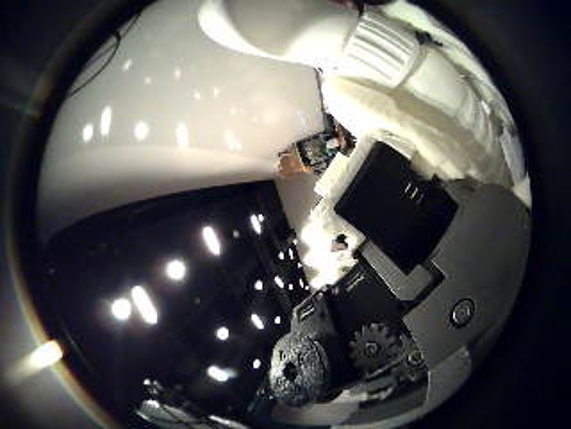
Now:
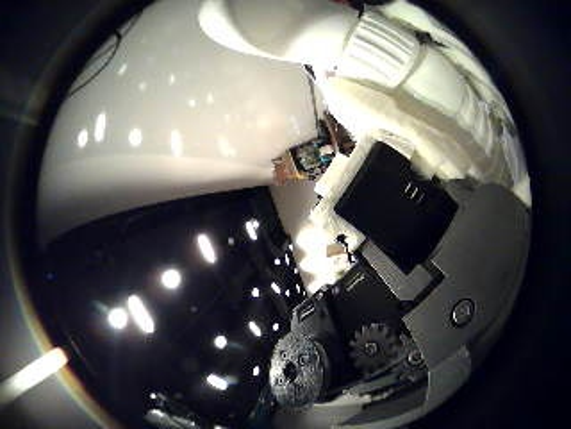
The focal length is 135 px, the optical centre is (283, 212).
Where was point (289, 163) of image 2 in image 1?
[295, 157]
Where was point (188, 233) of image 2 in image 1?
[193, 225]
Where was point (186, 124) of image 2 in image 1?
[193, 116]
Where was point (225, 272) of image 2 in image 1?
[230, 265]
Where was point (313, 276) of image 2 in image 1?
[316, 271]
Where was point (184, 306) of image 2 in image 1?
[188, 298]
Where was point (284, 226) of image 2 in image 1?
[289, 220]
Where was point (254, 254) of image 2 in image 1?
[258, 248]
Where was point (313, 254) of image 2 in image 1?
[317, 249]
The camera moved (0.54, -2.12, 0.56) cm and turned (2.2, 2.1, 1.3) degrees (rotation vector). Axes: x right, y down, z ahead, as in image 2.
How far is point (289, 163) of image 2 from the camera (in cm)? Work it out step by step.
Match in image 1: (295, 157)
Lens distortion: small
Corrected for the turn = (295, 157) rotated by (-2.2, -2.1, -1.3) degrees = (289, 163)
Parallax in x = 289 - 289 = 0 px, too small to triangulate
Depth by eye ≈ 231.3 cm
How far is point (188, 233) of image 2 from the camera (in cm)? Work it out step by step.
Match in image 1: (193, 225)
Lens distortion: too large to triangulate
Depth by eye ≈ 301.9 cm
